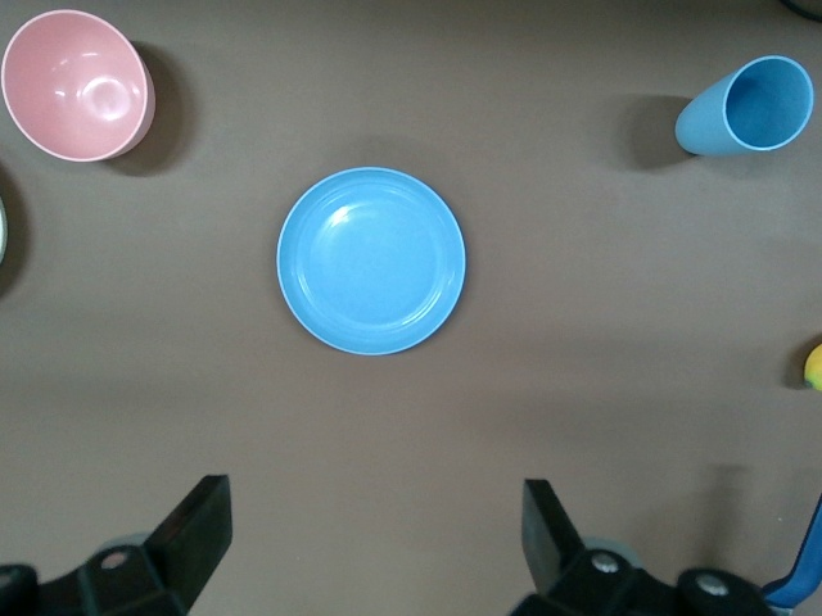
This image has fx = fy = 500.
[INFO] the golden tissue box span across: No golden tissue box in this image.
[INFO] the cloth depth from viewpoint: No cloth in this image.
